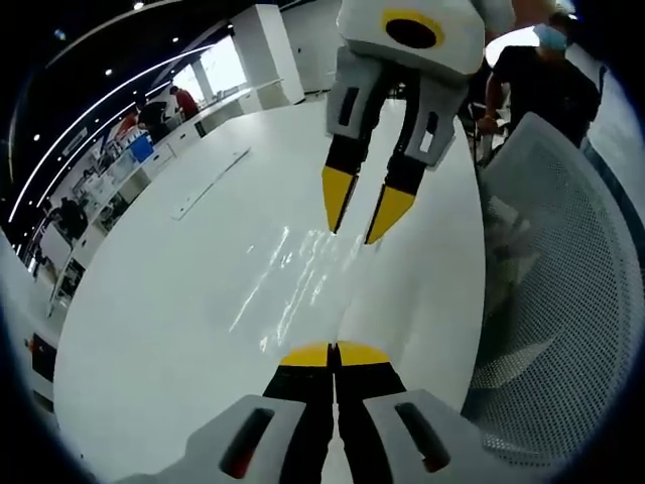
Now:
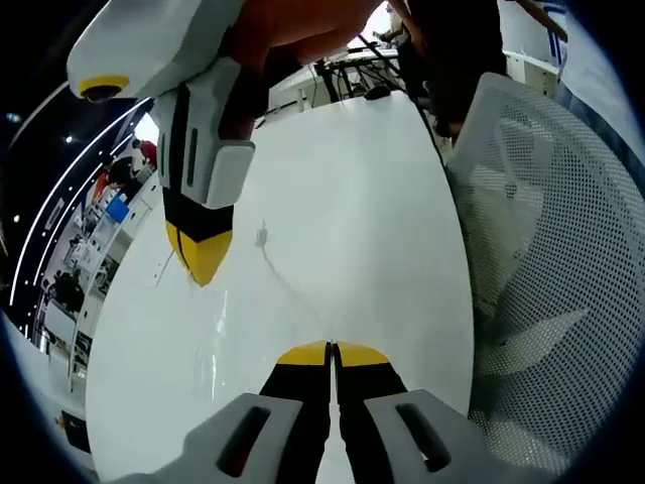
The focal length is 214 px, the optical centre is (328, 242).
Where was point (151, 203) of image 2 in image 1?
[177, 150]
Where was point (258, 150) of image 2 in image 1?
[308, 124]
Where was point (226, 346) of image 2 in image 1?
[254, 284]
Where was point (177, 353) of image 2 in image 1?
[192, 285]
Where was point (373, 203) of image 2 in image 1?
hidden
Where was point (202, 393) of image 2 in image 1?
[212, 328]
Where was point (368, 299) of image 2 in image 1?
[402, 266]
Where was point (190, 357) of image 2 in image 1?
[208, 290]
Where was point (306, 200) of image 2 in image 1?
hidden
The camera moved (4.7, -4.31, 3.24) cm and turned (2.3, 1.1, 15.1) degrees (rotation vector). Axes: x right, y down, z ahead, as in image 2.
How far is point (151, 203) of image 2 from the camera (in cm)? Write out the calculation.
Same point in image 1: (177, 150)
Lens distortion: too large to triangulate
Depth by eye ≈ 180.1 cm
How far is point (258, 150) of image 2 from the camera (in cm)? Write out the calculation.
Same point in image 1: (308, 124)
Lens distortion: too large to triangulate
Depth by eye ≈ 60.0 cm
